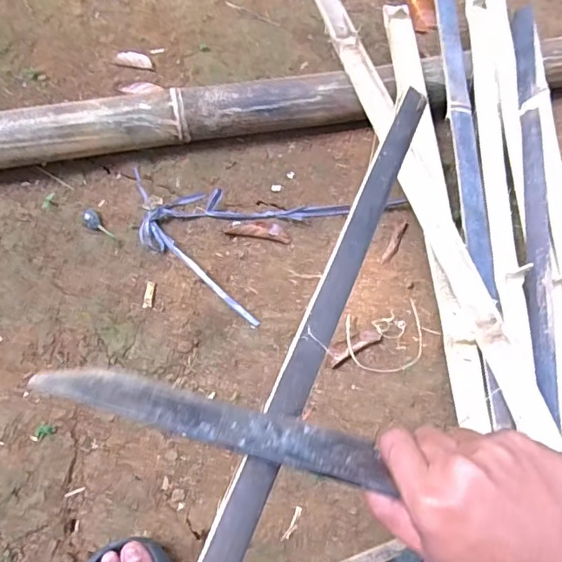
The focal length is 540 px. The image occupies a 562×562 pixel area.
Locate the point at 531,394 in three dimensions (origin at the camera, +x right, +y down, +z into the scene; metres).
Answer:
(0.302, 0.137, 0.646)

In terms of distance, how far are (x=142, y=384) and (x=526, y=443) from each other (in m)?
0.228

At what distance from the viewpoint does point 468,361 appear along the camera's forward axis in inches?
26.42

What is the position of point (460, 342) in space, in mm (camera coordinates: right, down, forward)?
(225, 77, 674)

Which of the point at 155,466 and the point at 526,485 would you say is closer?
the point at 526,485

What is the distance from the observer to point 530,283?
698 mm

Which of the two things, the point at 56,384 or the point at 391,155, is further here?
the point at 391,155

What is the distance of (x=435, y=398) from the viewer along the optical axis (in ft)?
2.301

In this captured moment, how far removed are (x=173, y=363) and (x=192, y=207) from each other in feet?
0.819

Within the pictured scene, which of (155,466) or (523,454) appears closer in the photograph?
(523,454)

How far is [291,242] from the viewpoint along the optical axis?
787 mm

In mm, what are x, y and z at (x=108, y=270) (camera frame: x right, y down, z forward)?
(-247, -16, 769)

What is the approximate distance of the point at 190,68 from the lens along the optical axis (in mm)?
945

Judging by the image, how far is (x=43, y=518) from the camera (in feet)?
2.046

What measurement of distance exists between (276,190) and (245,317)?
8.63 inches

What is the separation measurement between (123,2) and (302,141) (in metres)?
0.491

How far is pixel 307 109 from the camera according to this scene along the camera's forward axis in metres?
0.819

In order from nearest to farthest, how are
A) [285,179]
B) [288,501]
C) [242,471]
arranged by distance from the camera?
[242,471], [288,501], [285,179]

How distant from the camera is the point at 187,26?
3.256 ft

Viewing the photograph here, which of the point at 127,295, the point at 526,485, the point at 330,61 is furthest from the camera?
the point at 330,61

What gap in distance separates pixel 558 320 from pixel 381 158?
404 millimetres

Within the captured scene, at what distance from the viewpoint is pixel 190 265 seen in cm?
76.1

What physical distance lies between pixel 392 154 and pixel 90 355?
0.473 m
